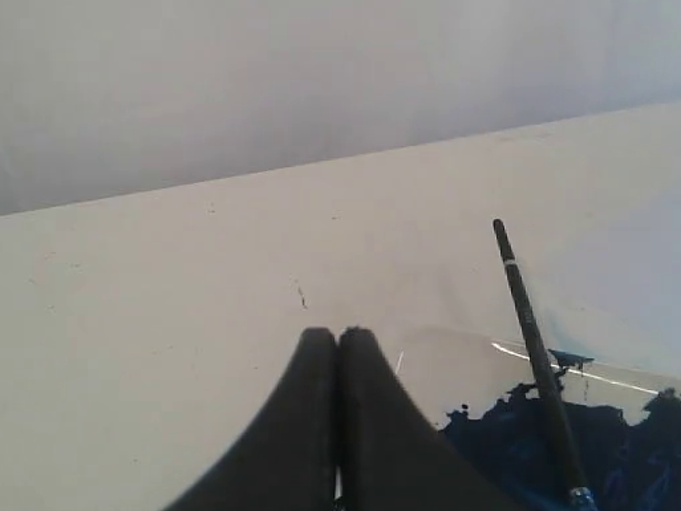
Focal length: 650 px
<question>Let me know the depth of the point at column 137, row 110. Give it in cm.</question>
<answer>75.7</answer>
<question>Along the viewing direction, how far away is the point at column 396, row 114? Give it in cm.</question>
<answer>82.4</answer>
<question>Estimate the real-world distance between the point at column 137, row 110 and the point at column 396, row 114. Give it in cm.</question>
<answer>31.8</answer>
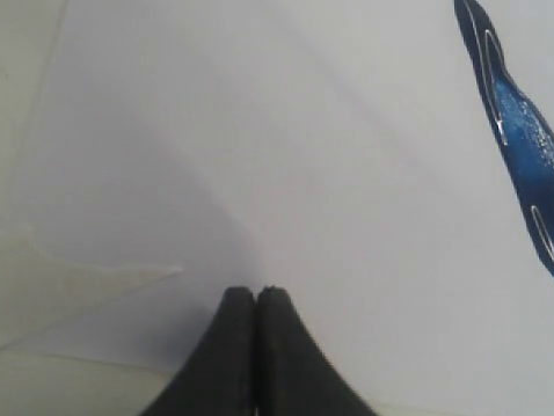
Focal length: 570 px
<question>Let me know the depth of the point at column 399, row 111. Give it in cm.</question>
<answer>15.7</answer>
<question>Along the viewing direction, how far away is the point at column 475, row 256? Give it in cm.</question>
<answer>17.0</answer>
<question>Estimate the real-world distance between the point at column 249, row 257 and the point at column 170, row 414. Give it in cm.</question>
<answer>6.6</answer>
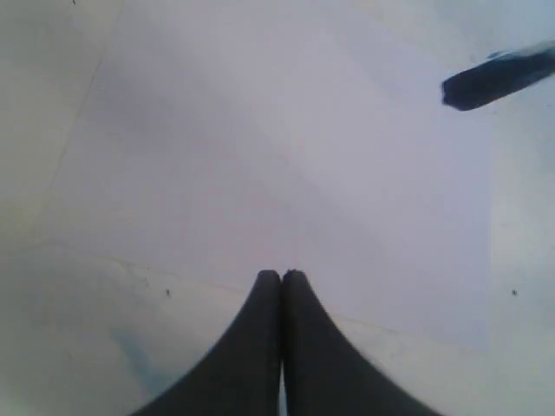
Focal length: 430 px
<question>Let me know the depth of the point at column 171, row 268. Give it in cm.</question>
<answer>21.2</answer>
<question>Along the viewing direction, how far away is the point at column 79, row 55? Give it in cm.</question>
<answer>21.3</answer>
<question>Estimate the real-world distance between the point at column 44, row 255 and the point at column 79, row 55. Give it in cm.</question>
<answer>9.9</answer>
